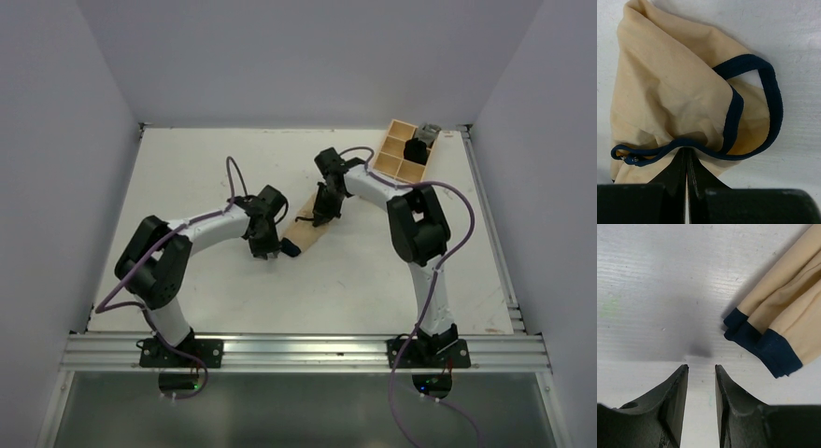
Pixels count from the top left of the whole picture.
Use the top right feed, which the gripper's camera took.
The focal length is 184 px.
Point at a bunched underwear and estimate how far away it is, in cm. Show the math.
Location: (671, 88)
Edges: (614, 91), (779, 91)
Apparent span = 779 − 614 = 165 px
Real span ≈ 10.4 cm
Depth = focal length × real span / apparent span = 184 × 10.4 / 165 = 11.6 cm
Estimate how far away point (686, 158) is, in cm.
11.4
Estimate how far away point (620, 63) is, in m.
0.110
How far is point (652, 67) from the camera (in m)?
0.104
